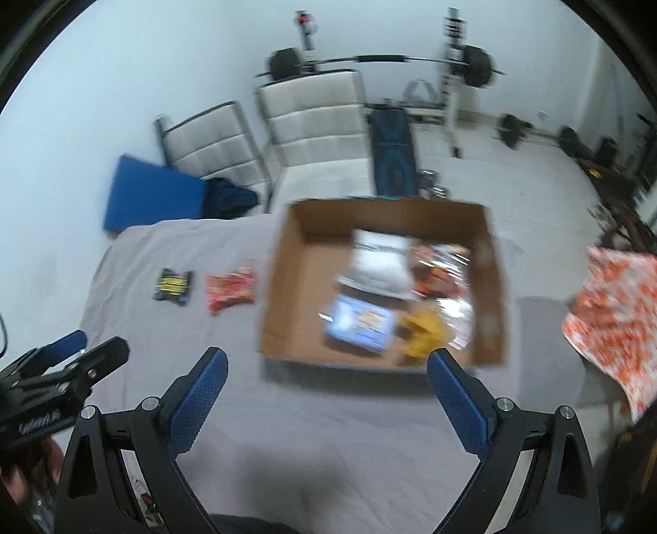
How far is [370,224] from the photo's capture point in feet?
1.386

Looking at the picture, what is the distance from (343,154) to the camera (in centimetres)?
101.0

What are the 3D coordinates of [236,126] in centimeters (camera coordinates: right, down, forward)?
(-38.4, -62.0, 84.5)

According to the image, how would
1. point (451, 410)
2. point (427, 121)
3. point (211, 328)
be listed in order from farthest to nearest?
point (427, 121) > point (211, 328) > point (451, 410)

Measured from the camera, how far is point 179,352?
17.52 inches

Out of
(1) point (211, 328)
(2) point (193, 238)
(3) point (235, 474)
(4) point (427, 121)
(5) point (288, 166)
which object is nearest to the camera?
(3) point (235, 474)

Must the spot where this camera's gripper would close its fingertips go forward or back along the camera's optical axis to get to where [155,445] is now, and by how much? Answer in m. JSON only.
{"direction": "back", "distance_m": 0.085}

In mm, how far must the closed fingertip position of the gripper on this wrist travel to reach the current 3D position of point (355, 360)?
278

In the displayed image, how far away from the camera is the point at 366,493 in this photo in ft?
0.964

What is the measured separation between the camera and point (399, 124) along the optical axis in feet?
4.864

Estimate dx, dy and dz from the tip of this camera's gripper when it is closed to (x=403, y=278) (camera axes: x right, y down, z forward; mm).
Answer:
(110, -36, 244)

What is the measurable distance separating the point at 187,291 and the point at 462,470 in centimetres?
64.8

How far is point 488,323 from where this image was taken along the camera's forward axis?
31.6 centimetres

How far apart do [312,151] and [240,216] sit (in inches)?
16.75

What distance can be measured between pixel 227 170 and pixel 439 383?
1.178m

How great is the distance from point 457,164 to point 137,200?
187.1 centimetres

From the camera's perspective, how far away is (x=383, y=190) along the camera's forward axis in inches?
51.79

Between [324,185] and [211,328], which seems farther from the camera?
[324,185]

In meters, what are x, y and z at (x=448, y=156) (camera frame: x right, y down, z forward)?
(0.859, -0.886, 1.539)

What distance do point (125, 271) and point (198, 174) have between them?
63.1 cm

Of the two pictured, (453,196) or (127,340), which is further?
(453,196)

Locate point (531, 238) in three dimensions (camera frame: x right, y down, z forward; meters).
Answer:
(1.226, -0.244, 1.165)

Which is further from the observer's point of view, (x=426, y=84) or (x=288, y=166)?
(x=426, y=84)

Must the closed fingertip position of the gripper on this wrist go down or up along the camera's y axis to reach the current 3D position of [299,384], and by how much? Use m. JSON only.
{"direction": "down", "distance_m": 0.139}

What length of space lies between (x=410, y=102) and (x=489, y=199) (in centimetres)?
107.5

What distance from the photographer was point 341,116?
86.0 cm

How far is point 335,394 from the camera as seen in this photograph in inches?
14.81
